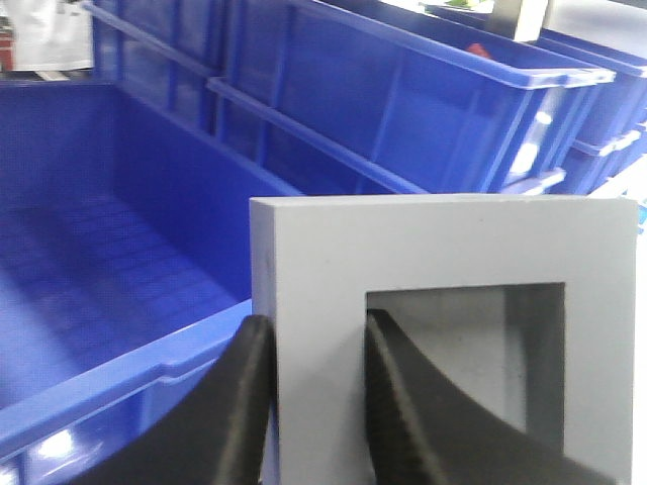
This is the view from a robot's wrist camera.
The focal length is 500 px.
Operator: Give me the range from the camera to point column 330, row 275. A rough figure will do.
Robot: 5 inches
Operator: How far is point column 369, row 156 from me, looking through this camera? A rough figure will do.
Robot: 25 inches
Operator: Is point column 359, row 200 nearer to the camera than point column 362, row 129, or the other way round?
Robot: point column 359, row 200
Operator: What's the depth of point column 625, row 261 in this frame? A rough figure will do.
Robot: 5 inches
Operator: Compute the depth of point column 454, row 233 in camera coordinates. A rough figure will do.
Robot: 5 inches
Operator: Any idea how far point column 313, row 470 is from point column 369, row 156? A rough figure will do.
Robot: 22 inches
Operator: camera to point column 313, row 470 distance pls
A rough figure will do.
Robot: 4 inches
